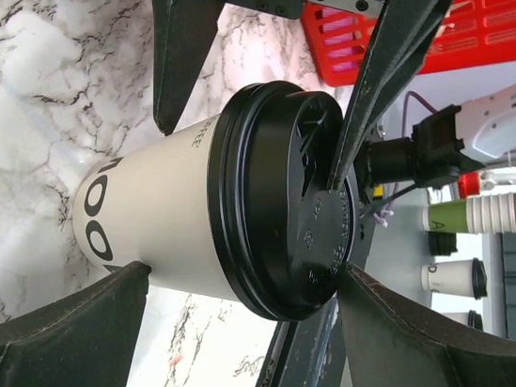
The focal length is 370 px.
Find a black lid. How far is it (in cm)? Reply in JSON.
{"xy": [282, 229], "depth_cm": 10.8}
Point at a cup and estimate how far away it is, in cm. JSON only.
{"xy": [221, 205], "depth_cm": 10.9}
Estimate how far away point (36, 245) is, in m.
0.16
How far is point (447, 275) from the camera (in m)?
0.80
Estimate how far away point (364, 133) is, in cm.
13.9
